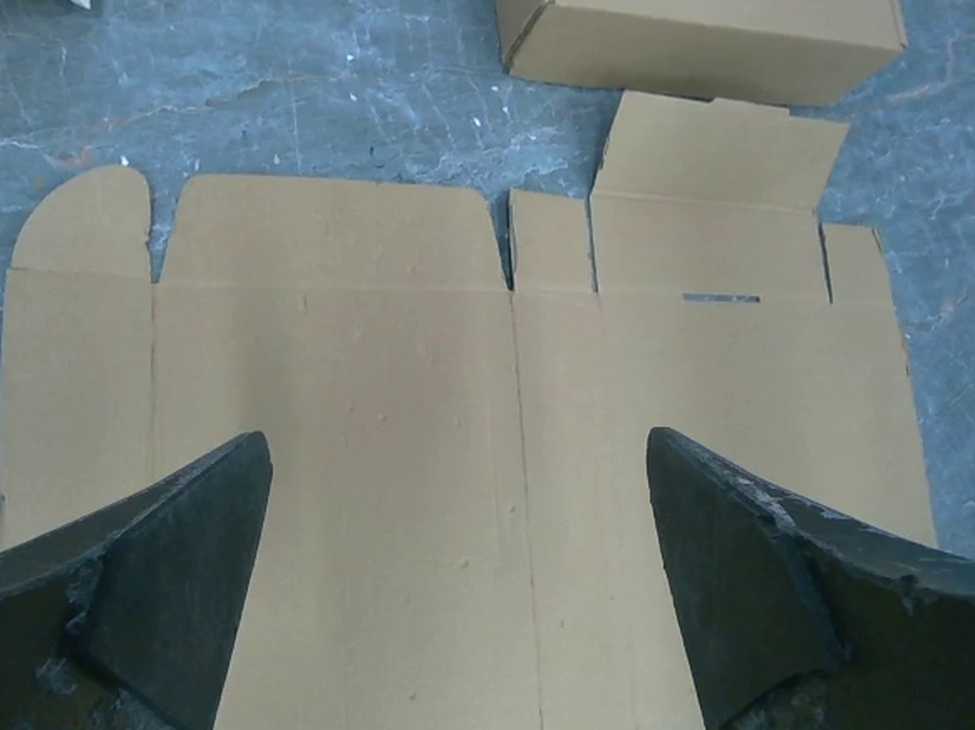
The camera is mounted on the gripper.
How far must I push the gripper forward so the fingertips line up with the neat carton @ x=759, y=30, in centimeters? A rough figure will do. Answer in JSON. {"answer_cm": 31}
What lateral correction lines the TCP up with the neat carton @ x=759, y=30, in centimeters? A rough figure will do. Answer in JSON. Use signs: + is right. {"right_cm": 18}
